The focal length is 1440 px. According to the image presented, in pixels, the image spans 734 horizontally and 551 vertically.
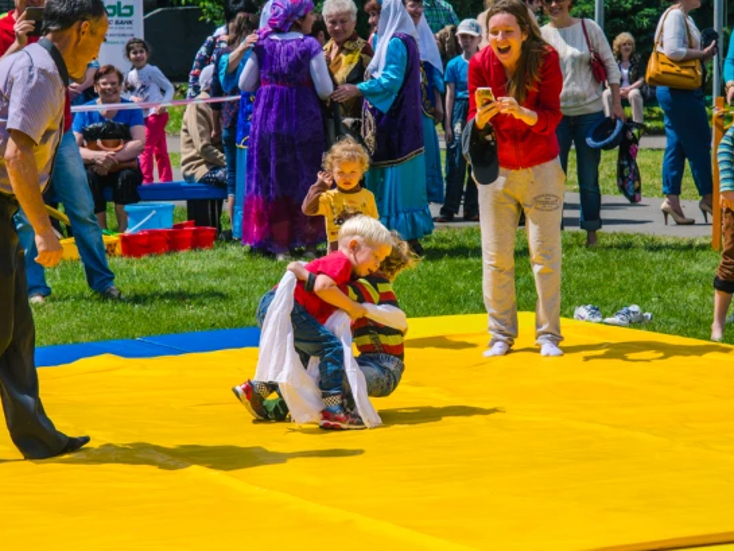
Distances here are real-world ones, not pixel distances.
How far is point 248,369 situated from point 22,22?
8.52 feet

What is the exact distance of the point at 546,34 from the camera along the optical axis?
11.1 m

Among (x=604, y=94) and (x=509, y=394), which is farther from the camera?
(x=604, y=94)

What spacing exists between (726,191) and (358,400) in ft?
9.42

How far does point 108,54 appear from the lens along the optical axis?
56.0ft

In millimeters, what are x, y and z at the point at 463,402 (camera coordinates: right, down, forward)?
(429, 561, 6367)

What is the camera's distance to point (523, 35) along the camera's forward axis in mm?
7102

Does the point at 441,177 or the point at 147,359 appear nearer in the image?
the point at 147,359

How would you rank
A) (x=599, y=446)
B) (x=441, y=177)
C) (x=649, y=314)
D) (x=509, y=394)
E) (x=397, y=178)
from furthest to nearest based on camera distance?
(x=441, y=177) → (x=397, y=178) → (x=649, y=314) → (x=509, y=394) → (x=599, y=446)

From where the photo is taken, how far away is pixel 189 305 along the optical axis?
941 centimetres

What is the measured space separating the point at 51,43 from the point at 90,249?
444cm

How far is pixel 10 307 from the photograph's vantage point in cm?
521

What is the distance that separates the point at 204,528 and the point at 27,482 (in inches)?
36.6

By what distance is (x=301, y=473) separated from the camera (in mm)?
4999

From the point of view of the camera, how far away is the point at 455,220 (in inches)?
554

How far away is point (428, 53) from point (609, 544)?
30.0ft

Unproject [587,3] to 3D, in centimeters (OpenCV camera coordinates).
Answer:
(454, -560, 2955)

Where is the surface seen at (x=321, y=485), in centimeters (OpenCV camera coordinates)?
(-15, 70, 482)

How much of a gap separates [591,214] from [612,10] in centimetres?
1796

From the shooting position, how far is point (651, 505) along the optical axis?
14.6 feet

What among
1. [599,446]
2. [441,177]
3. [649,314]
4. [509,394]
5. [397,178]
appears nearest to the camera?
[599,446]

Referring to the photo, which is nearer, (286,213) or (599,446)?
(599,446)

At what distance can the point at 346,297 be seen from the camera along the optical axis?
593 cm
